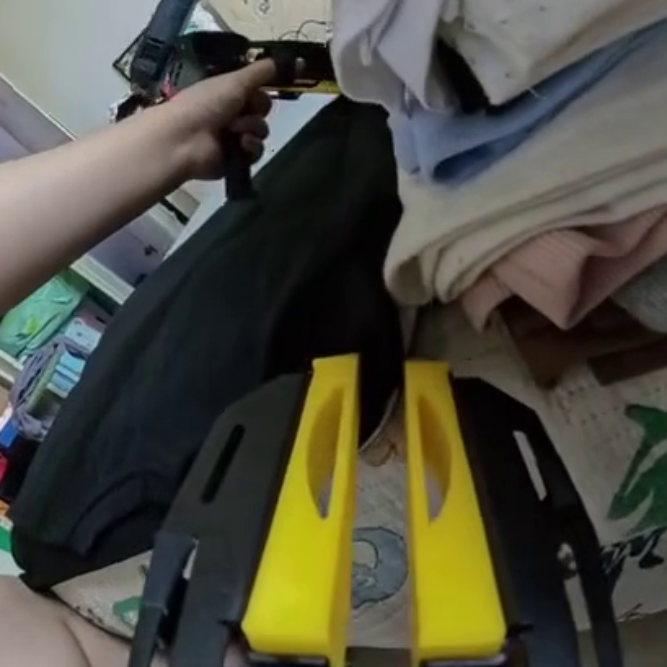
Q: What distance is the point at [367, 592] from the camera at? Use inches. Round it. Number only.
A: 12
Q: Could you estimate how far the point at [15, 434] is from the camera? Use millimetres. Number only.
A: 2254
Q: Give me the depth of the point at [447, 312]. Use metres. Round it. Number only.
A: 0.23
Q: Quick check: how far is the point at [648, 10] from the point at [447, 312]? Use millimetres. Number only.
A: 162
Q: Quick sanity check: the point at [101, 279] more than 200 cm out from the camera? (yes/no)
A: Yes.
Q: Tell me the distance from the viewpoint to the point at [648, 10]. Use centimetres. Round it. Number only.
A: 9
